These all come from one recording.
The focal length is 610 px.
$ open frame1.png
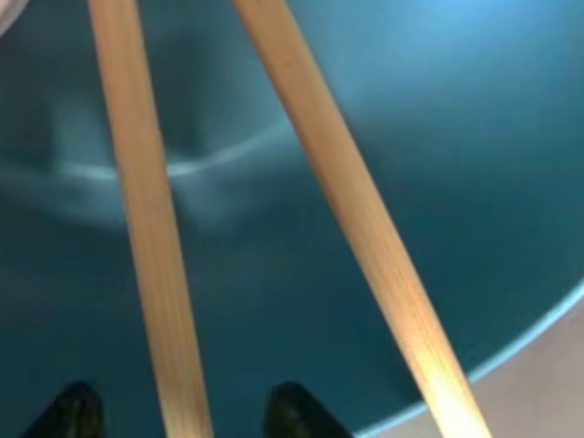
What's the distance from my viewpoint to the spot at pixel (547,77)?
About 12.3 centimetres
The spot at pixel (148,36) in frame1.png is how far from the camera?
About 12.2 centimetres
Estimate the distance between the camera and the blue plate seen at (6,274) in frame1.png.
About 11.3 centimetres
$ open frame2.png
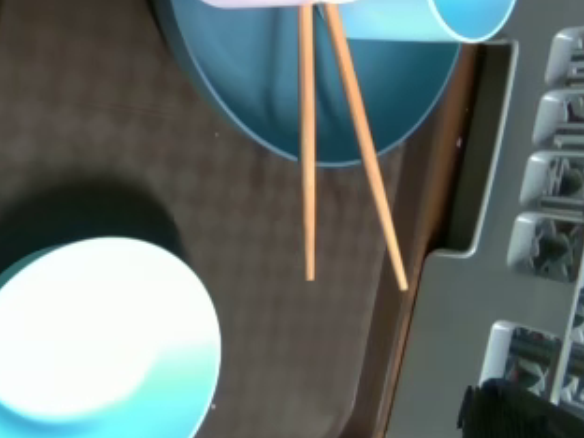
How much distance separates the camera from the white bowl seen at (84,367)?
About 28.5 centimetres
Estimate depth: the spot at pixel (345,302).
About 40.5 centimetres
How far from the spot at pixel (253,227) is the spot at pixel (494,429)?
About 25.7 centimetres
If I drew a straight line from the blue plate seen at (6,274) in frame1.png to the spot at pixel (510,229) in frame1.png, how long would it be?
About 9.6 centimetres
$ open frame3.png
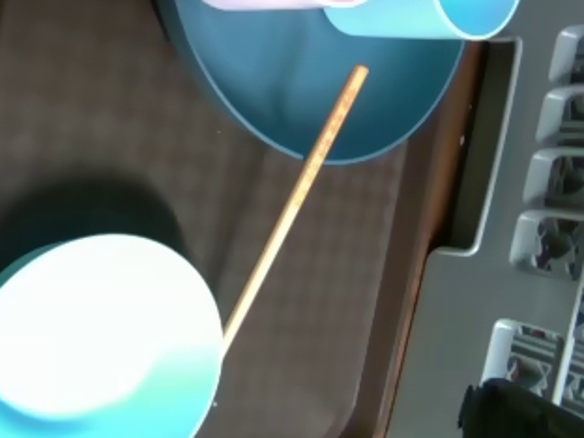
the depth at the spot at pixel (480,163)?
About 44.6 centimetres
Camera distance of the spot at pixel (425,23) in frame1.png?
About 13.5 centimetres
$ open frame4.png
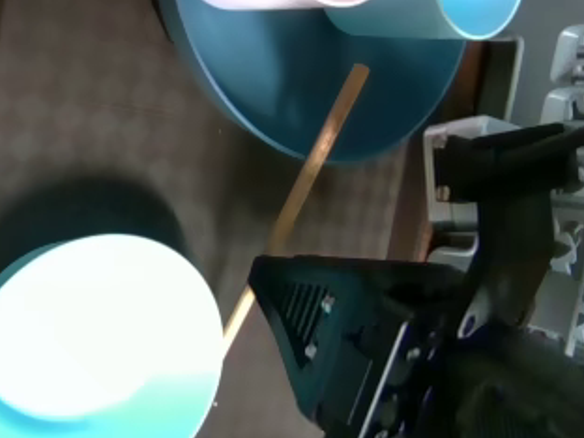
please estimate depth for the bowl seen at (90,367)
About 28.6 centimetres
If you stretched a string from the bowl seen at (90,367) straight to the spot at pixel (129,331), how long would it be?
About 2.6 centimetres
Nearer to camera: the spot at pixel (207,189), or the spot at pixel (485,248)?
The spot at pixel (485,248)
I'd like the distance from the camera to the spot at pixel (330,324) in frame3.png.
About 39.9 centimetres
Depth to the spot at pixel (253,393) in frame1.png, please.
About 10.8 centimetres
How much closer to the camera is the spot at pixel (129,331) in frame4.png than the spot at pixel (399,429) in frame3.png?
15.9 centimetres
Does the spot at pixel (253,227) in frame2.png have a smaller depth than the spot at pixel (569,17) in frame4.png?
Yep
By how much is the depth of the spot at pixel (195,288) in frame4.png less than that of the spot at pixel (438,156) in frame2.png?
17.4 centimetres
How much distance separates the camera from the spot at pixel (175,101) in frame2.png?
About 30.2 centimetres
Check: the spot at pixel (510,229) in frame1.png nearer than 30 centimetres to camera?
Yep
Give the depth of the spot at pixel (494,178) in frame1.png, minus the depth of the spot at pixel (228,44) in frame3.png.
-18.9 centimetres
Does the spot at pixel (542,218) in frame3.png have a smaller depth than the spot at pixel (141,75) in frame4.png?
Nope
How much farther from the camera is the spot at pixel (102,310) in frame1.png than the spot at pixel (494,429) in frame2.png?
2.1 centimetres
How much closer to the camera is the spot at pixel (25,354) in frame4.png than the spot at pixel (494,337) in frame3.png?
15.3 centimetres
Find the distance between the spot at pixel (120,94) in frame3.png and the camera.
About 28.0 centimetres
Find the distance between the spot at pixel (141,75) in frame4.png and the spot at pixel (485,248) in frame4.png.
About 17.0 centimetres
